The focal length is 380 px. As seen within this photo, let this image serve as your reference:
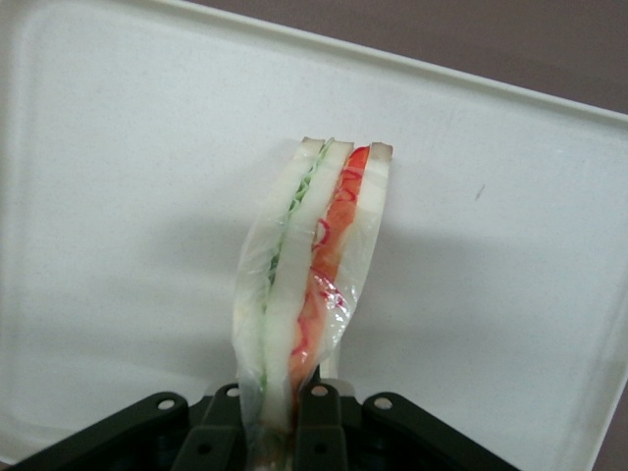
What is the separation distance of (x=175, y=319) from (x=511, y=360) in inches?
8.02

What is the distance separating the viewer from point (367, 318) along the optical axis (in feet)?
0.732

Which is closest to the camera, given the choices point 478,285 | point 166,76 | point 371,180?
point 371,180

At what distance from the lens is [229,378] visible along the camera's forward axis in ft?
0.741

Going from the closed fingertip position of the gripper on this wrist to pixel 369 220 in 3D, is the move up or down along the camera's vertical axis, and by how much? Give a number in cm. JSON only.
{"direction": "up", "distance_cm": 6.0}

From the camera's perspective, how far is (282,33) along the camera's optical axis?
0.193 m

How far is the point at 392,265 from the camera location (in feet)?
0.715

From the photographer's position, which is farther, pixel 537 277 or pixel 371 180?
pixel 537 277

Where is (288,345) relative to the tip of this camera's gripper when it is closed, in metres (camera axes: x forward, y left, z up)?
(-0.048, -0.004, 0.020)

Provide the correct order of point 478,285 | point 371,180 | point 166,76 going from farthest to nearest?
point 478,285 → point 166,76 → point 371,180

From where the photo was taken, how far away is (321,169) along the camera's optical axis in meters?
0.155

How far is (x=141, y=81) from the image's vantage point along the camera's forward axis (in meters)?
0.194

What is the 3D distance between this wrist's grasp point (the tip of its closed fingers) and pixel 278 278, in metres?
0.055

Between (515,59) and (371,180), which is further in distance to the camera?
(515,59)

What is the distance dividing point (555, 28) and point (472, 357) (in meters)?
0.189

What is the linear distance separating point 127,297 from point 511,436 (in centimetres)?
25.2

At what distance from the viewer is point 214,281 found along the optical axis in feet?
0.704

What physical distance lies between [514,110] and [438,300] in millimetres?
113

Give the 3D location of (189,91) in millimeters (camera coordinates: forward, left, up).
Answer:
(196, 66, 77)

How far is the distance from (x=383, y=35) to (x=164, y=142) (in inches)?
5.01

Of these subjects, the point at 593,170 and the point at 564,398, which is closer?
the point at 593,170

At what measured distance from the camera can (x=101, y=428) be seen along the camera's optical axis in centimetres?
10.0

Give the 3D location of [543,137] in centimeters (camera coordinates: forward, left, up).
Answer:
(20.9, -12.5, 5.7)

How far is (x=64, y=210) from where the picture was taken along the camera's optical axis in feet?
0.667

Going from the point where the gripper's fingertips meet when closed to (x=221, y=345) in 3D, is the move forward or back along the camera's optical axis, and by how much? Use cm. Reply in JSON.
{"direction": "forward", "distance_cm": 5.8}

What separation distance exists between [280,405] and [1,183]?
194mm

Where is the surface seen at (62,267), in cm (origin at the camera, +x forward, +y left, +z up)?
(20.9, 14.1, -1.5)
